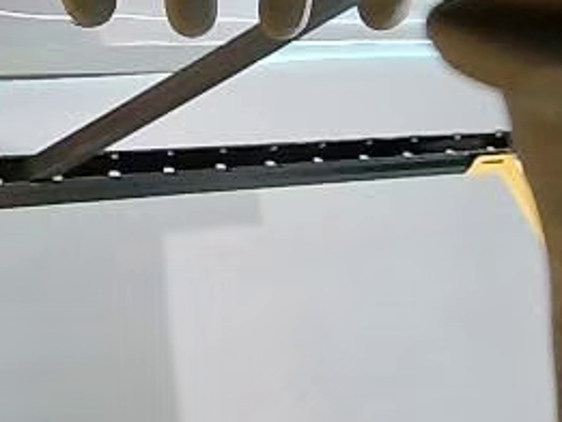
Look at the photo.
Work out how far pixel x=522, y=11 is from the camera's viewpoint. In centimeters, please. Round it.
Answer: 7 cm.
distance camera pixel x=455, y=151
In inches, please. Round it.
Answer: Looks like 29 in.
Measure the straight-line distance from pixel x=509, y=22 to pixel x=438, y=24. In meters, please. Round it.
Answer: Around 0.01 m, point to point.
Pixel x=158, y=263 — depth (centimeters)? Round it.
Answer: 87 cm.
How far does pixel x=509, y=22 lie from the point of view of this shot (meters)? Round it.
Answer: It's 0.07 m away.
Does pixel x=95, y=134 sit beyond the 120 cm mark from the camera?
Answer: no
